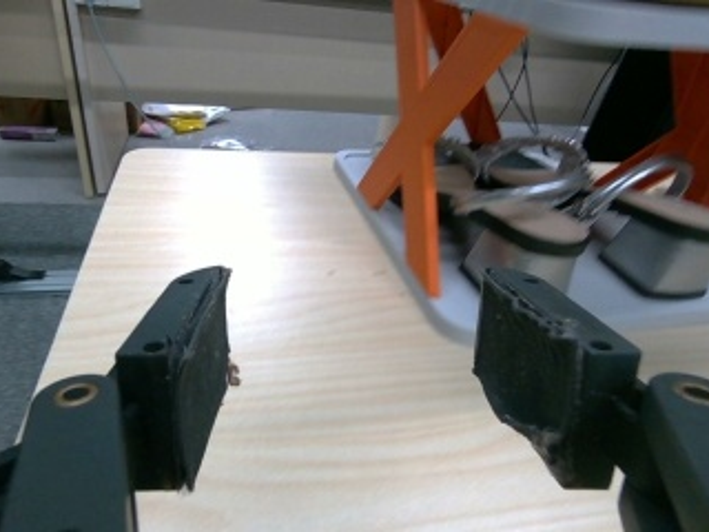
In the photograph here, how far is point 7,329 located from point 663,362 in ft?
4.018

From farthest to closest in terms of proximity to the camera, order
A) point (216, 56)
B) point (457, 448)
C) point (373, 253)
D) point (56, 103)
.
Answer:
1. point (56, 103)
2. point (216, 56)
3. point (373, 253)
4. point (457, 448)

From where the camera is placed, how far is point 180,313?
7.8 centimetres

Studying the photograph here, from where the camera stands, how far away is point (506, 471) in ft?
0.704

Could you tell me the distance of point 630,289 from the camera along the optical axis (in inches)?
13.21

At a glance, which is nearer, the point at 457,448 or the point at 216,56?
the point at 457,448

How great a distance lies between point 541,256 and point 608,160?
58.49 inches

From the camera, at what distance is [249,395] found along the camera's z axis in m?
0.222

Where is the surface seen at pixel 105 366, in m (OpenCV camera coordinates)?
(-0.120, 0.049, 0.221)

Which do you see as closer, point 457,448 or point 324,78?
point 457,448

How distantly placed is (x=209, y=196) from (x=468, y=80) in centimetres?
22.1

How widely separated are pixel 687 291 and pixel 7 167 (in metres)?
2.034

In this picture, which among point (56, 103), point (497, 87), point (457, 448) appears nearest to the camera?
point (457, 448)

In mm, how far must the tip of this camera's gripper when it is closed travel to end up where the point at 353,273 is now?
207

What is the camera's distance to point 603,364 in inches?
2.81

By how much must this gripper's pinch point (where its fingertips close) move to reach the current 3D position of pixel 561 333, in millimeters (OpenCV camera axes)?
(32, 3, -36)

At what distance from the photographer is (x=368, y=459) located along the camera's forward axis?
0.677ft

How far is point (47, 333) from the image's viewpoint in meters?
1.043

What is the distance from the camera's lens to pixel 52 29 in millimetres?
1297

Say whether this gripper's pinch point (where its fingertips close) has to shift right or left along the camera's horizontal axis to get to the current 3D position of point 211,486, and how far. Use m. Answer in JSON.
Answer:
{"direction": "left", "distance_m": 0.056}

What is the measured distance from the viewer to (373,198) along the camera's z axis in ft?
1.207

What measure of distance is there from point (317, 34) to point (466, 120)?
3.861 feet

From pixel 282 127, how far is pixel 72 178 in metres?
1.075

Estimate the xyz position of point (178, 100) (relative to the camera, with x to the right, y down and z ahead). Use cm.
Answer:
(-57.0, -53.3, 150.5)

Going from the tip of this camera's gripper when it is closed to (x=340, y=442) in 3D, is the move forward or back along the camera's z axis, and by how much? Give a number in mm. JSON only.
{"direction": "forward", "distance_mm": 97}

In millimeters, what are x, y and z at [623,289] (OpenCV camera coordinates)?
(178, 16, 335)

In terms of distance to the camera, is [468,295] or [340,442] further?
[468,295]
